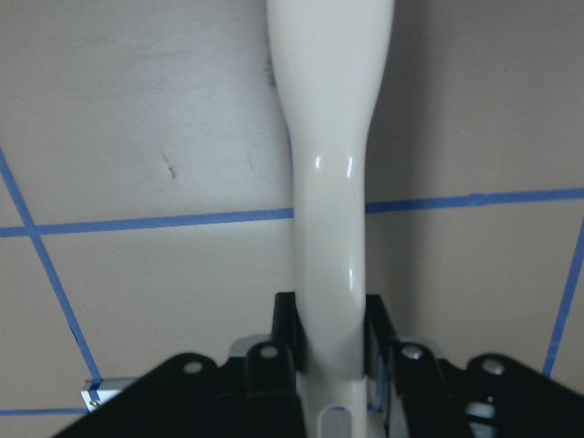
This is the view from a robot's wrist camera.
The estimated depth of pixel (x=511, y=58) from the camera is 29.9 centimetres.
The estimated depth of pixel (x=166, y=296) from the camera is 40.7 centimetres.
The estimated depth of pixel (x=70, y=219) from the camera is 36.9 centimetres.
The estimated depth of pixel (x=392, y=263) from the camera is 38.4 centimetres.
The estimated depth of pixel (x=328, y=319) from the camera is 13.8 centimetres.
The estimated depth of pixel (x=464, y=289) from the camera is 39.6 centimetres.
